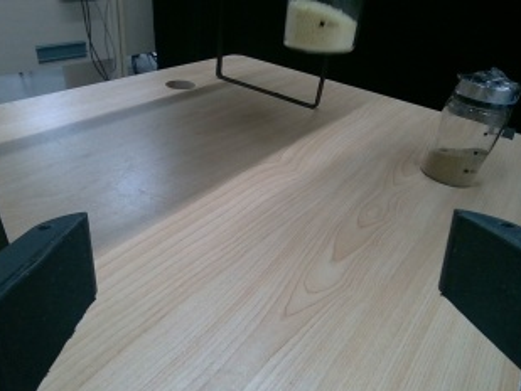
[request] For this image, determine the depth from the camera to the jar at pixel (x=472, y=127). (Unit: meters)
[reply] ~0.400 m
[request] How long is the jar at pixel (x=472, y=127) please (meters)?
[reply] ~0.134 m
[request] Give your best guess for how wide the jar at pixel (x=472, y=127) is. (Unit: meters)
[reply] ~0.064 m
